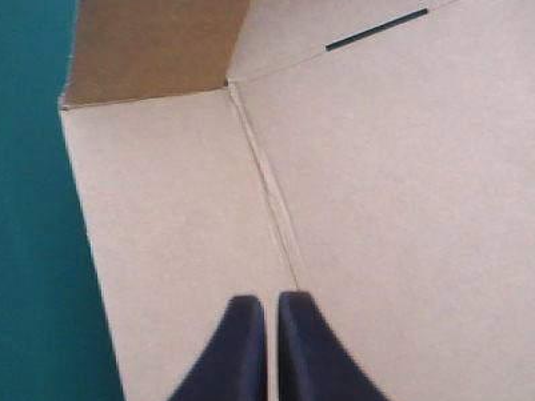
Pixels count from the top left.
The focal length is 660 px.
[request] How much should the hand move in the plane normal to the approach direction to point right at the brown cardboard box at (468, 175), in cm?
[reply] right by 11.0 cm; down by 5.6 cm
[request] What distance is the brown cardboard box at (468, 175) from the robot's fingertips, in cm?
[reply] 25.8 cm
